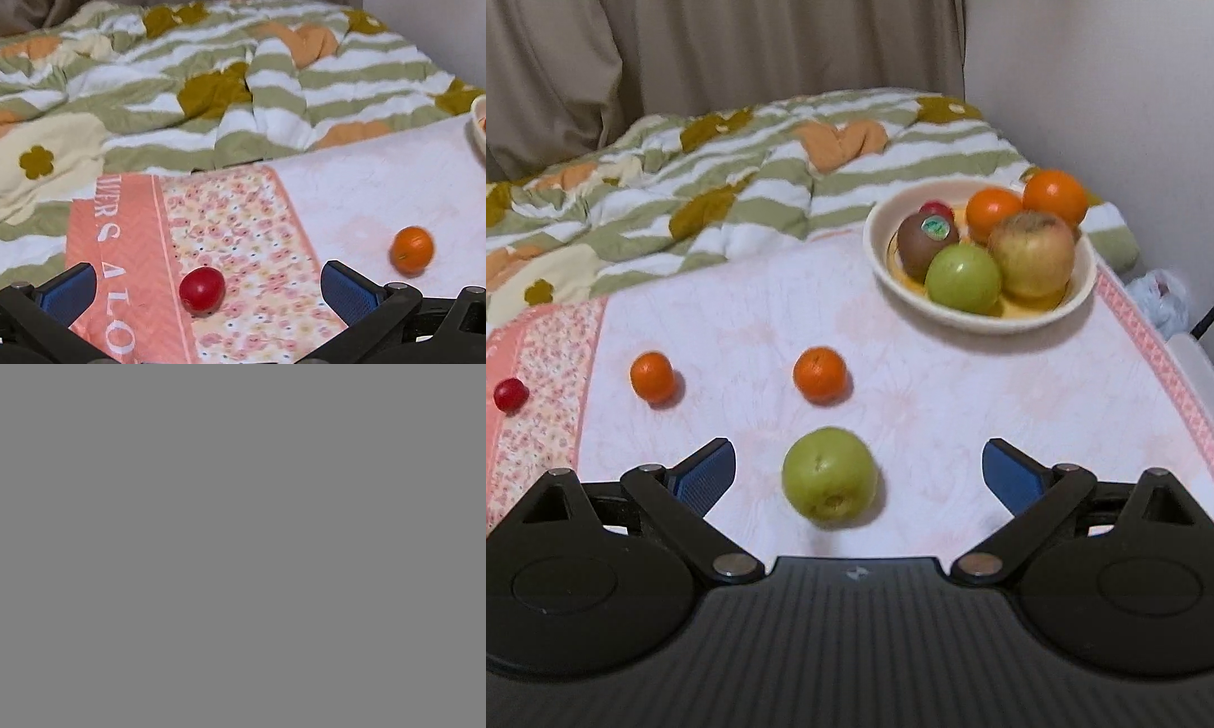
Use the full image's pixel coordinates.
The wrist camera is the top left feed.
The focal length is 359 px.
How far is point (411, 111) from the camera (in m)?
0.640
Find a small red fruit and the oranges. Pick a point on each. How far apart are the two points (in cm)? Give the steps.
Small red fruit: pixel (202, 288), depth ≈ 24.0 cm
Oranges: pixel (411, 248), depth ≈ 24.5 cm
Difference in the image plane ≈ 16.3 cm
Depth difference = 24.5 − 24.0 = 0.5 cm
Total distance = √(difference in the image plane² + depth difference²) = √(16.3² + 0.5²) = 16.3 cm
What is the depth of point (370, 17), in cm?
108.5
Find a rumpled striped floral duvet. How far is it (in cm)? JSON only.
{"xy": [114, 81], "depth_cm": 77.1}
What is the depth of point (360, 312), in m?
0.105
